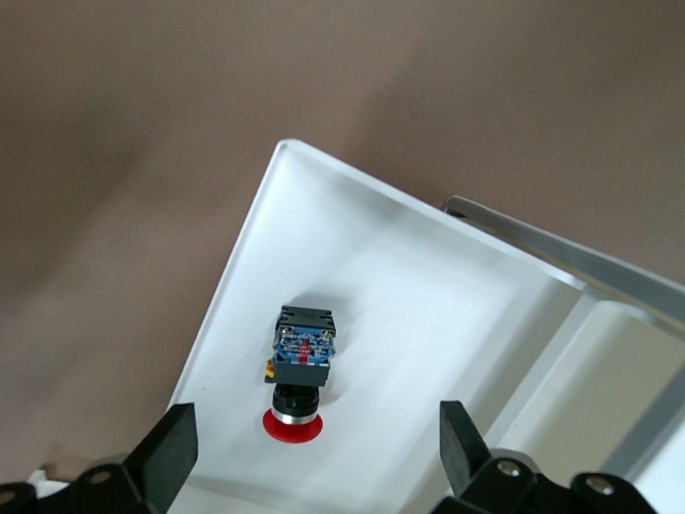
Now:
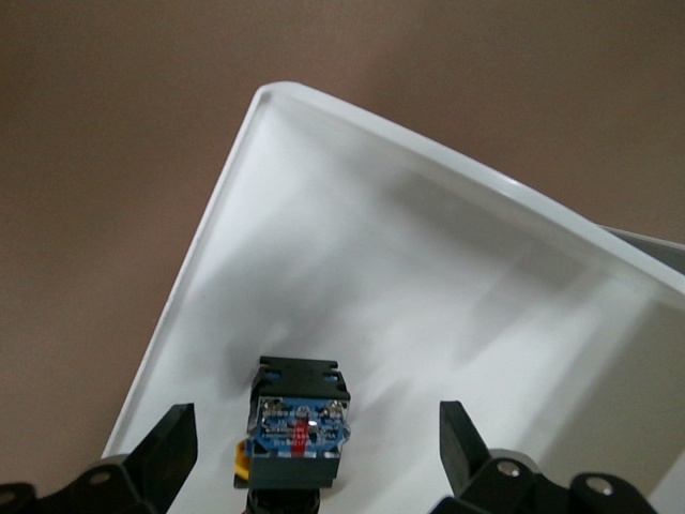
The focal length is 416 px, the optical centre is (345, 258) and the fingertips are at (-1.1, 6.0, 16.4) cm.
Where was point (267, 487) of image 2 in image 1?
[284, 383]
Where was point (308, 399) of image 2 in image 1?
[309, 328]
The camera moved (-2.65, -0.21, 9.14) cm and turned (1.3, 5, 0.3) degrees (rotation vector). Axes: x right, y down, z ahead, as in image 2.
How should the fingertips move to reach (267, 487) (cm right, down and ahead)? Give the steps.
In image 1: (284, 383)
Lens distortion: small
With the camera's turn undone = (284, 383) rotated by (-1.3, -5, -0.3) degrees = (246, 396)
Parallax in y = 396 − 487 = -91 px
Pixels from centre = 396 − 258 = 138 px
Depth = (focal length × move down − pixels from centre × move ahead) / parallax = (416 × (-0.21) − 138 × 9.14) / (-91) = (-87.36 − 1261.32) / (-91) = -1348.68 / (-91) = 14.8 cm
Right of the camera = (x − centre x) × depth / focal length = (267 − 345) × 14.8 / 416 = -2.8 cm
Down from the camera = (y − centre y) × depth / focal length = (487 − 258) × 14.8 / 416 = 8.1 cm
Offset = (right, down, depth) − fingertips = (-2.8, 8.1, 14.8) − (-1.1, 6.0, 16.4) = (-1.7, 2.1, -1.6) cm
If I closed now, would that point be between the fingertips? no
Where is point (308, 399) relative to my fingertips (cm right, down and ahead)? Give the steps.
In image 1: (309, 328)
Lens distortion: small
With the camera's turn undone = (309, 328) rotated by (-1.3, -5, -0.3) degrees = (272, 339)
Parallax in y = 339 − 399 = -60 px
Pixels from centre = 339 − 258 = 81 px
Depth = (focal length × move down − pixels from centre × move ahead) / parallax = (416 × (-0.21) − 81 × 9.14) / (-60) = (-87.36 − 740.34) / (-60) = -827.7 / (-60) = 13.8 cm
Right of the camera = (x − centre x) × depth / focal length = (308 − 345) × 13.8 / 416 = -1.2 cm
Down from the camera = (y − centre y) × depth / focal length = (399 − 258) × 13.8 / 416 = 4.7 cm
Offset = (right, down, depth) − fingertips = (-1.2, 4.7, 13.8) − (-1.1, 6.0, 16.4) = (-0.1, -1.3, -2.6) cm
If I closed now, would that point be between the fingertips? maybe
